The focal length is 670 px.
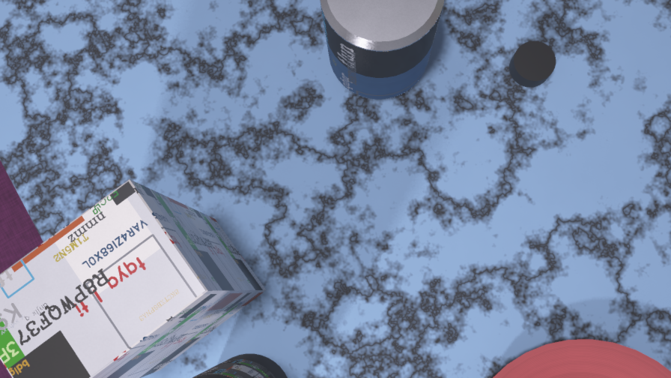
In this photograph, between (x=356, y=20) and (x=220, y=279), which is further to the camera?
(x=356, y=20)

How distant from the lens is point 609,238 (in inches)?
18.60

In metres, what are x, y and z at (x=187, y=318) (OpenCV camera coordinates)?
(-0.074, 0.064, 0.335)

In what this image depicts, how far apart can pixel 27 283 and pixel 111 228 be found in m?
0.045

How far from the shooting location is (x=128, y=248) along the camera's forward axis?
12.02 inches

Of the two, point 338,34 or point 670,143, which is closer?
point 338,34

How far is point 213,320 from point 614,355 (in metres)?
0.263

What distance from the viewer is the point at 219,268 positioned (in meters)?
0.366

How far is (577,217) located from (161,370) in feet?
1.028

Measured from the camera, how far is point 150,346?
13.16 inches

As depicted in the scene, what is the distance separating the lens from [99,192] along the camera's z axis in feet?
1.621

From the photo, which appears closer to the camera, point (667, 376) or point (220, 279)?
point (220, 279)

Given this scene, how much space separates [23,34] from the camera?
51.5cm

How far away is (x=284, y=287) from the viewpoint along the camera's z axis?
47.8cm

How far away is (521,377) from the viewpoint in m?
0.446

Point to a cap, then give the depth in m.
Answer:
(532, 64), 0.477 m

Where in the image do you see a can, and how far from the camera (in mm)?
(380, 43), 387 mm

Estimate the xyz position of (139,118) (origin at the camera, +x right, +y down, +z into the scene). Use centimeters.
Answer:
(-14.6, -5.3, 50.1)

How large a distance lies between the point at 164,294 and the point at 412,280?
0.714 feet

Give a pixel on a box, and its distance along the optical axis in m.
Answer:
(120, 289), 0.303 m
